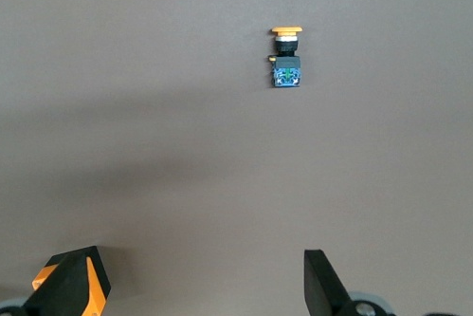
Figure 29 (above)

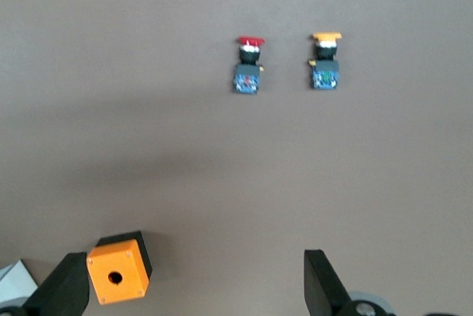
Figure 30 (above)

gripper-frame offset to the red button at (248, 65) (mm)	right by 54 / up by 99 / forward by 360
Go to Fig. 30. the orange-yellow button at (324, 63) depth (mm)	505
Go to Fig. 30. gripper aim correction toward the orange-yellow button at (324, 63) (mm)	right by 158 / up by 103
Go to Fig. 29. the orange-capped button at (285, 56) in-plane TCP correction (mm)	right by 99 / up by 110
